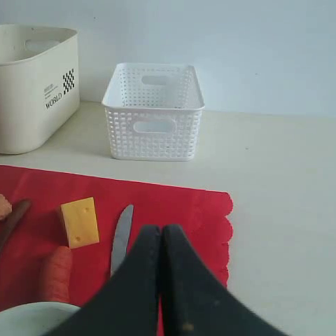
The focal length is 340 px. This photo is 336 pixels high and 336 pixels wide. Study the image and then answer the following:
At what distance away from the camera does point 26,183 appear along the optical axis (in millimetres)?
442

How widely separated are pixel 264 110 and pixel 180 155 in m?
0.250

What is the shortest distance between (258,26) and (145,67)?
210 millimetres

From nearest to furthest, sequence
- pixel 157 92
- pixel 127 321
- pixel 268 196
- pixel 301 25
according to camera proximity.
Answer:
1. pixel 127 321
2. pixel 268 196
3. pixel 301 25
4. pixel 157 92

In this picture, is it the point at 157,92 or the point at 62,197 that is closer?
the point at 62,197

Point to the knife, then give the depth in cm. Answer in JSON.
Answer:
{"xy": [121, 237], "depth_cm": 37.5}

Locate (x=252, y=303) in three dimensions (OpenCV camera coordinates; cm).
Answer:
(7.7, 12.3, 32.4)

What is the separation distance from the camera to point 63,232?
0.380 metres

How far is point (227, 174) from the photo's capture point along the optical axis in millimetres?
497

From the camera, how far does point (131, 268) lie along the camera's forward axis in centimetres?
8.8

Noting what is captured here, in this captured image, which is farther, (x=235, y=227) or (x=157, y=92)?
(x=157, y=92)

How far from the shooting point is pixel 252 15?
0.579m

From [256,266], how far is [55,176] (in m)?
0.272

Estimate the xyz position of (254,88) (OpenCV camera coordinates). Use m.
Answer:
(0.163, -0.150, 0.651)

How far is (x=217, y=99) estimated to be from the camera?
26.48 inches

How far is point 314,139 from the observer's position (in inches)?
23.46

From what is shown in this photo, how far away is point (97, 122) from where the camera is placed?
2.039 ft

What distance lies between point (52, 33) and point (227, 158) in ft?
1.317
